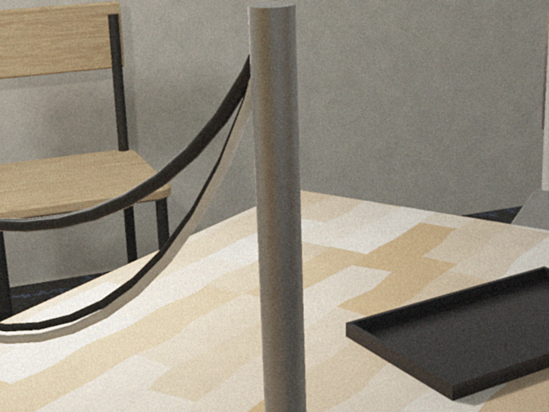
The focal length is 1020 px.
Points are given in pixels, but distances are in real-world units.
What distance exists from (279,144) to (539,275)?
86.6cm

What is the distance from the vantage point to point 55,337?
427 mm

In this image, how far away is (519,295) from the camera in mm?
1103

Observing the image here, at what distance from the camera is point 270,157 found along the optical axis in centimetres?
33.6

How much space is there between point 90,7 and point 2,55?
0.253 meters

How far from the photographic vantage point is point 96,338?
1.040 m

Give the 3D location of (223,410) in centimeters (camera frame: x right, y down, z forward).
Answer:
(-4.4, 17.8, 88.7)

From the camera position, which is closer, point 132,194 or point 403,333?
point 132,194

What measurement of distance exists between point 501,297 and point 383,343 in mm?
193

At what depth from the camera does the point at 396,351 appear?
95.5cm

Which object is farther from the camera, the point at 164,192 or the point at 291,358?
the point at 164,192

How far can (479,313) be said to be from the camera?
3.481ft

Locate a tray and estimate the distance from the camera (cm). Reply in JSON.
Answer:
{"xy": [492, 331], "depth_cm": 101.8}

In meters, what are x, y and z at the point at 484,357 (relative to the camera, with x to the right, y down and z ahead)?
(0.197, 0.142, 0.963)

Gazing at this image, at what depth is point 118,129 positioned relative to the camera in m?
2.689

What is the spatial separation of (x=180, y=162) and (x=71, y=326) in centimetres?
10.0

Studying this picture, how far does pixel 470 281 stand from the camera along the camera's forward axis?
115.3cm

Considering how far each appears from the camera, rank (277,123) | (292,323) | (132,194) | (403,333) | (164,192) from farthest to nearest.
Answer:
(164,192)
(403,333)
(132,194)
(292,323)
(277,123)
